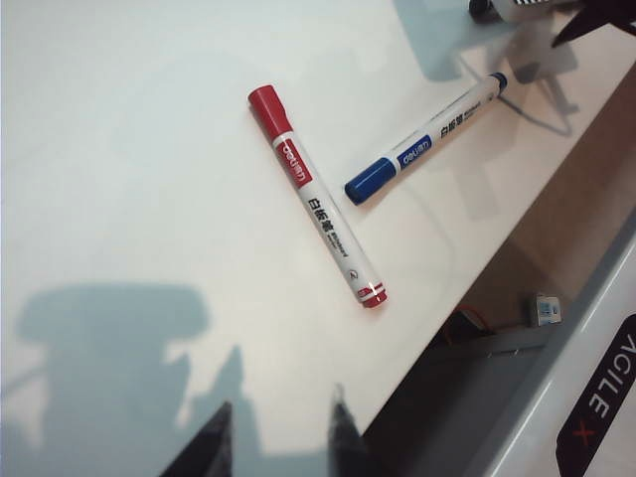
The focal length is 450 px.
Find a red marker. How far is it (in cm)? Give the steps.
Location: (318, 221)
Endpoints: (257, 88), (377, 305)
Span in pixels = sqrt((377 - 257)**2 + (305 - 88)**2) = 248 px
Real span ~ 14.4 cm
Depth = focal length * real span / span in pixels = 450 * 14.4 / 248 = 26.1 cm
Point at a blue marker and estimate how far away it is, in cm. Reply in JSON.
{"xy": [428, 139], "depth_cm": 28.6}
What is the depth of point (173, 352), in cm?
23.3
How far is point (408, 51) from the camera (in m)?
0.315
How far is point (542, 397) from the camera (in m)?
0.291
